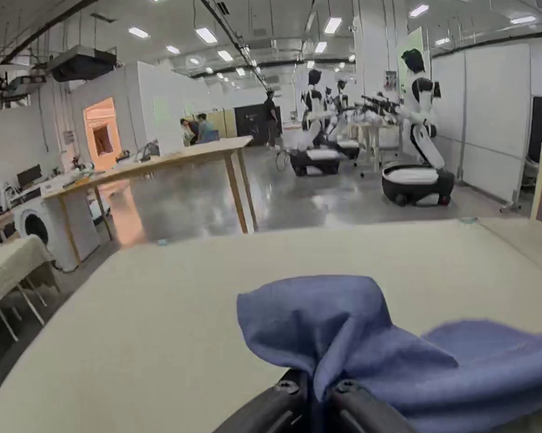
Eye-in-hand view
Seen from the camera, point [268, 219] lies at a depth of 2.50 m.
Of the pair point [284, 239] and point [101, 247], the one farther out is point [101, 247].
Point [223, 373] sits 0.44 m from the camera.
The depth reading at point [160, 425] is 0.33 m.
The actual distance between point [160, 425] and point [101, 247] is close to 2.71 m.
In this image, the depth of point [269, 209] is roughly 2.78 m.
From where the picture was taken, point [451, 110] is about 2.82 m away.
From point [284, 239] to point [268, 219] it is 1.55 m.
